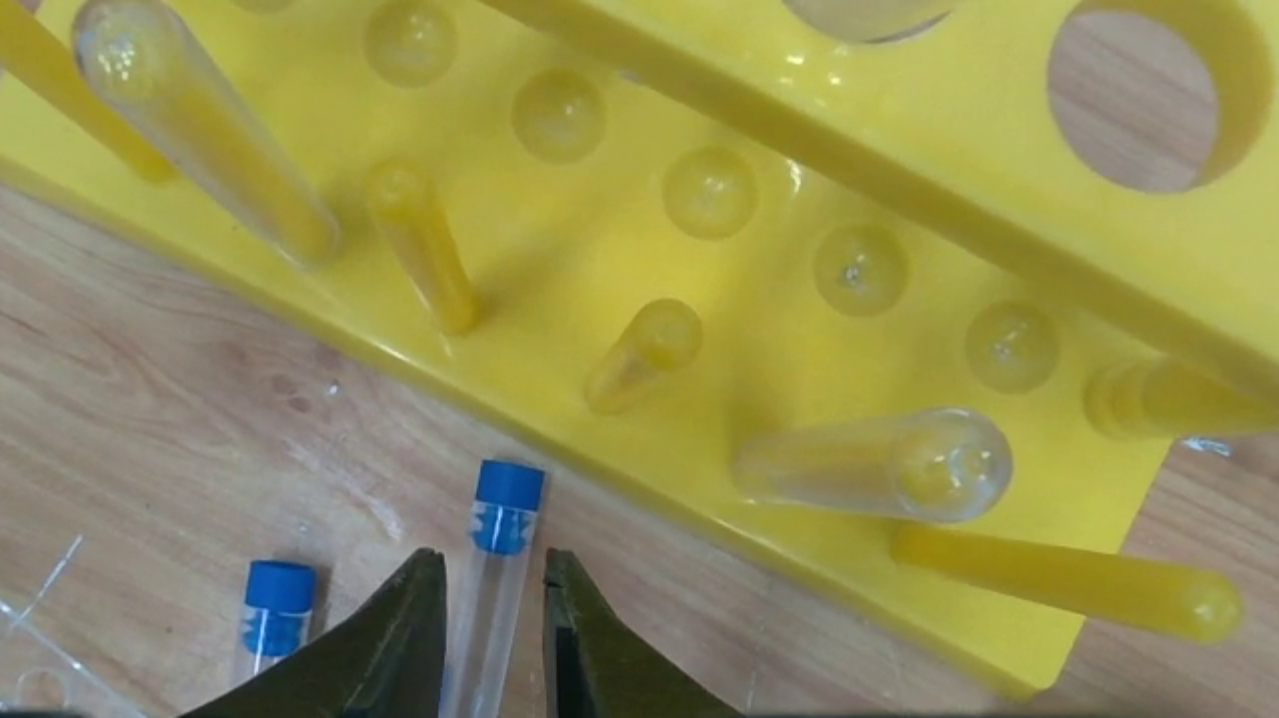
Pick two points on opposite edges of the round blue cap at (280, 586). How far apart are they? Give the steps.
Actual span ≈ 1.3 cm
Edge pixels: (246, 582), (313, 591)
Span in pixels = √((313 − 246)² + (591 − 582)²) = 68 px
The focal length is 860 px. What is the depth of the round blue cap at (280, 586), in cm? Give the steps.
Depth = focal length × actual span ÷ span in pixels = 860 × 1.3 ÷ 68 = 16.4 cm
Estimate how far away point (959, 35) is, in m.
0.085
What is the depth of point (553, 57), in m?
0.161
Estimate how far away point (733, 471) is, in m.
0.160
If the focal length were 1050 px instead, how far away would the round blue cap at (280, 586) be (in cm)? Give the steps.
Depth = focal length × actual span ÷ span in pixels = 1050 × 1.3 ÷ 68 = 20.1 cm
